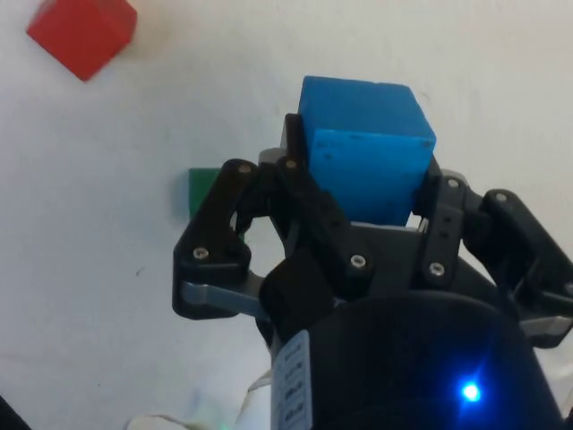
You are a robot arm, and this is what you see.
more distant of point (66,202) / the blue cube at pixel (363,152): point (66,202)
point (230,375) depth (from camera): 0.702 m
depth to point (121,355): 0.667 m
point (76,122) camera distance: 0.457 m
